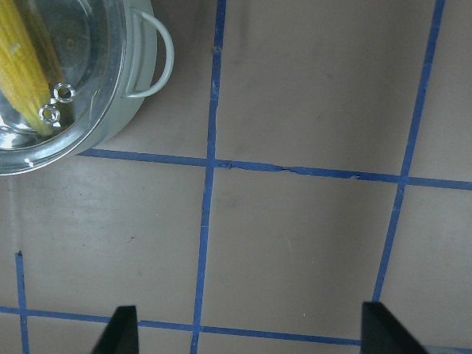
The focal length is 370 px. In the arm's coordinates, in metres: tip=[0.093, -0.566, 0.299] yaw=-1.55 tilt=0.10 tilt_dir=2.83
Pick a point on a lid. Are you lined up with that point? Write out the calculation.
Lid: at (44, 48)
Where the gripper would land: (237, 176)
Error right in the image ~ -0.198 m
Error up in the image ~ 0.149 m
Image right, in the arm's axes = (cos(yaw), sin(yaw)) = (cos(-1.55), sin(-1.55)) = (0.021, -1.000)
Image up, in the arm's axes = (-sin(yaw), cos(yaw)) = (1.000, 0.021)
Move = error right * image right + error up * image up = -0.198 * (0.021, -1.000) + 0.149 * (1.000, 0.021) = (0.145, 0.201) m
Goal = tip + move = (0.093, -0.566) + (0.145, 0.201) = (0.238, -0.365) m
Distance to move = sqrt(0.145**2 + 0.201**2) = 0.248 m
Lined up (within 0.02 m)? 0.248 >= 0.02, so no
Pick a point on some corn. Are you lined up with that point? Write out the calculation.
Corn: at (13, 63)
Where the gripper would land: (237, 176)
Error right in the image ~ -0.208 m
Error up in the image ~ 0.130 m
Image right, in the arm's axes = (cos(yaw), sin(yaw)) = (cos(-1.55), sin(-1.55)) = (0.021, -1.000)
Image up, in the arm's axes = (-sin(yaw), cos(yaw)) = (1.000, 0.021)
Move = error right * image right + error up * image up = -0.208 * (0.021, -1.000) + 0.130 * (1.000, 0.021) = (0.126, 0.211) m
Goal = tip + move = (0.093, -0.566) + (0.126, 0.211) = (0.219, -0.355) m
Distance to move = sqrt(0.126**2 + 0.211**2) = 0.246 m
Lined up (within 0.02 m)? 0.246 >= 0.02, so no
